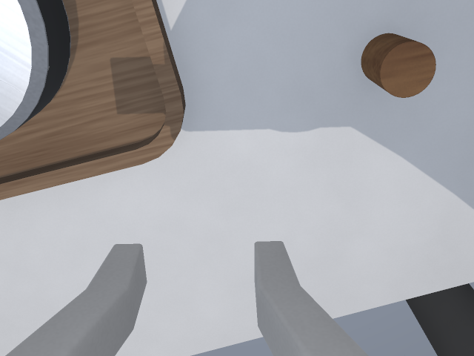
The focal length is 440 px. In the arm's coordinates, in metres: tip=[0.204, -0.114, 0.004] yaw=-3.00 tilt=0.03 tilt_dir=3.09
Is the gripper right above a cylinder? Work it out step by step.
Cylinder: pixel (398, 64)
Where the gripper would land: (208, 136)
Gap right in the image ≈ 0.075 m
Gap up in the image ≈ 0.037 m
Image right, in the arm's axes = (cos(yaw), sin(yaw)) = (cos(-3.00), sin(-3.00)) = (-0.990, -0.141)
Image up, in the arm's axes = (-sin(yaw), cos(yaw)) = (0.141, -0.990)
Move = gap right * image right + gap up * image up = 0.075 * (-0.990, -0.141) + 0.037 * (0.141, -0.990) = (-0.069, -0.047) m
New position = tip + move = (0.204, -0.114) + (-0.069, -0.047) = (0.135, -0.161) m
Distance to move = sqrt((-0.069)^2 + (-0.047)^2) = 0.083 m
Lined up (within 0.02 m)? 0.083 >= 0.02, so no
